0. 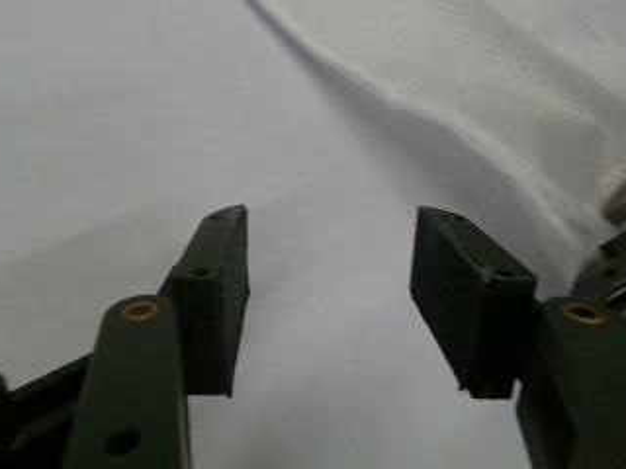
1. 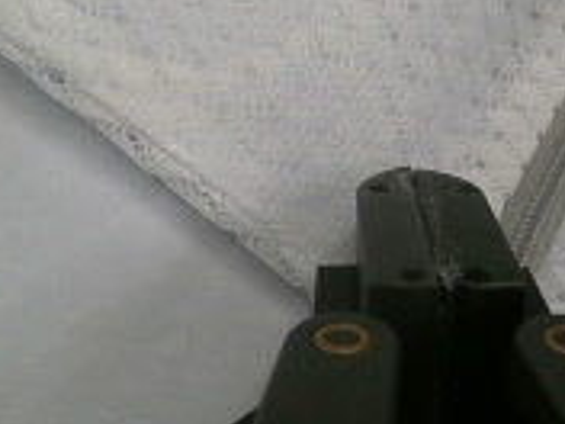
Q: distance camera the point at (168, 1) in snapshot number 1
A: 4.7 inches, roughly.
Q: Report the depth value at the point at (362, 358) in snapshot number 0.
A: It's 5.8 inches away.
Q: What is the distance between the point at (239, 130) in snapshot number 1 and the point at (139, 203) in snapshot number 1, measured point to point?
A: Just about 0.8 inches.
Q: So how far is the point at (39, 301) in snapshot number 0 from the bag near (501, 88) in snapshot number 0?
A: ~9.2 inches
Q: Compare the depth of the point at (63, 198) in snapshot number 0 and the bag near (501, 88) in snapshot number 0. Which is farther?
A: The bag near (501, 88) in snapshot number 0, by depth.
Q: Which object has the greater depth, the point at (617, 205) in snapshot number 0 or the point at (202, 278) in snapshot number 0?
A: The farther one is the point at (617, 205) in snapshot number 0.
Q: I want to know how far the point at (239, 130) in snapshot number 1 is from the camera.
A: It's roughly 4.5 inches from the lens.
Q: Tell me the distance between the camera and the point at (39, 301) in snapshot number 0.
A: 4.6 inches, roughly.
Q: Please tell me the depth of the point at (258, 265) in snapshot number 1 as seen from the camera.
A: About 4.3 inches.
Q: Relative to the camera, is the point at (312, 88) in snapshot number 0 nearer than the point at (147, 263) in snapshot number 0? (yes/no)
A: No.
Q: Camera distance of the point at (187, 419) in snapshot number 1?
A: It's roughly 3.9 inches from the lens.
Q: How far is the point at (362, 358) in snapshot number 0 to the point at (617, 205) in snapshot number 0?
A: It comes to 6.2 inches.
